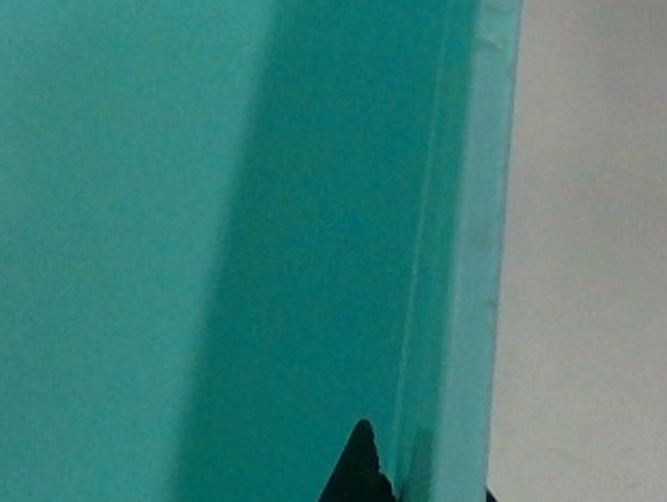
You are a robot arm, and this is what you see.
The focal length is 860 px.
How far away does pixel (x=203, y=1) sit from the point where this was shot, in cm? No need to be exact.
19
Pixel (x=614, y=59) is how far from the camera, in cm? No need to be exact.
30
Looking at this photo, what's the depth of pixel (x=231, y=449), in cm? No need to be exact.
16
